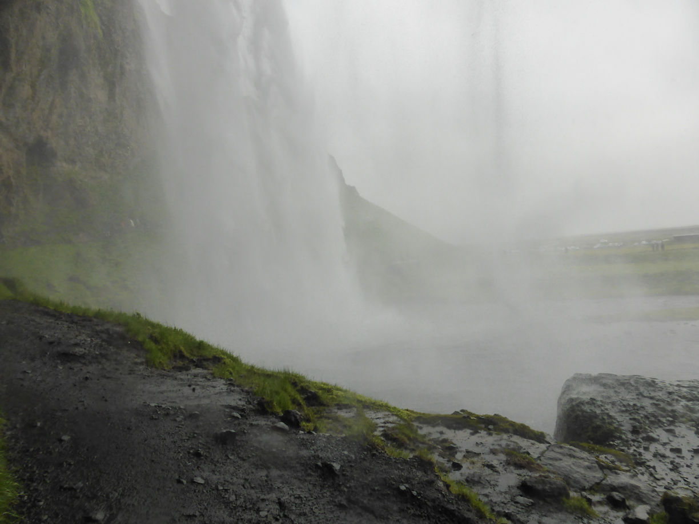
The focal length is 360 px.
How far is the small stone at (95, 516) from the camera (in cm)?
532.4
